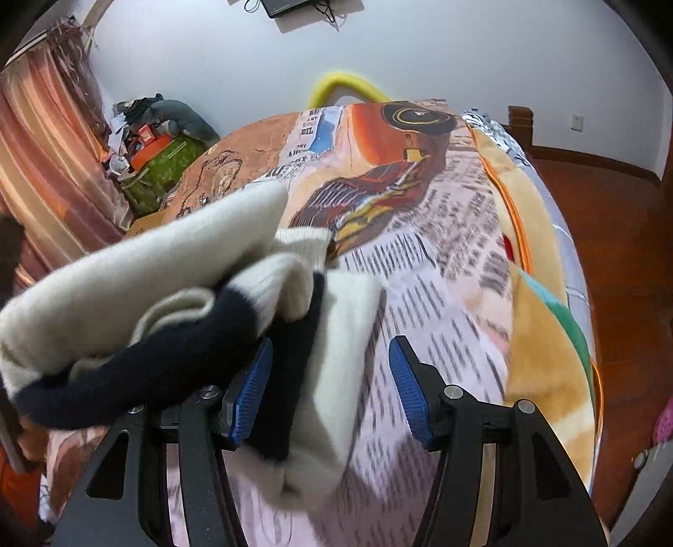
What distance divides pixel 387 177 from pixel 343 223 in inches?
5.64

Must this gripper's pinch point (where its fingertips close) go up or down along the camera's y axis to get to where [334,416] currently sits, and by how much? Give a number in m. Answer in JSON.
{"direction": "down", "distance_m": 0.031}

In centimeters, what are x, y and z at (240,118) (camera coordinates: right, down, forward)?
(-52.7, -97.0, 127.2)

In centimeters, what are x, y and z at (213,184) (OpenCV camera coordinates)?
(-27.9, -23.1, 55.5)

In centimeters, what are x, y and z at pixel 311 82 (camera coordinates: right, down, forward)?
(-8.5, -99.7, 103.0)

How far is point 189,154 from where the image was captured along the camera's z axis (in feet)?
4.45

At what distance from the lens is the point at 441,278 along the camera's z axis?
158 mm

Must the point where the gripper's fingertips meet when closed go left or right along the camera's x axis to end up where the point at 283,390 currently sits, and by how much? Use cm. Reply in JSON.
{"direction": "left", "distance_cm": 2.2}

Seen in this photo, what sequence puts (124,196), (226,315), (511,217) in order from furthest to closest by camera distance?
(124,196) → (511,217) → (226,315)

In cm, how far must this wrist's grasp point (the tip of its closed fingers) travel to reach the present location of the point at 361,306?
3.6

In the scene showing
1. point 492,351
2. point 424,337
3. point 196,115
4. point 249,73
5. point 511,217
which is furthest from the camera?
point 196,115

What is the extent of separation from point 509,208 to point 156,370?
33.9cm

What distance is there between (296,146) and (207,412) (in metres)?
0.51

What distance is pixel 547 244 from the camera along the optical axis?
20.4 cm

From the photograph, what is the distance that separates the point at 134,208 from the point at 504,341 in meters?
2.12

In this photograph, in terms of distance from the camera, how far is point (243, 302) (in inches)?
3.82

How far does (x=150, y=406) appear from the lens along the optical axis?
64 millimetres

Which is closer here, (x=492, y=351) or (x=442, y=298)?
(x=492, y=351)

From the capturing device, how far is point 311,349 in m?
0.13

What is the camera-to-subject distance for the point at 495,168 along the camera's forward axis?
0.28 meters

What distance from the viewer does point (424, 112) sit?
0.38 metres

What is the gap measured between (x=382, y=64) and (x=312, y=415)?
1331 mm

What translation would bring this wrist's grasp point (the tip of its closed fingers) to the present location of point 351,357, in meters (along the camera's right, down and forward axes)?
(0.011, 0.005, 0.005)

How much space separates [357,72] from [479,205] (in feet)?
3.91

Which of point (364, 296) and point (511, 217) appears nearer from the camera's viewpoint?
point (364, 296)

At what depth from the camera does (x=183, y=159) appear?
51.98 inches
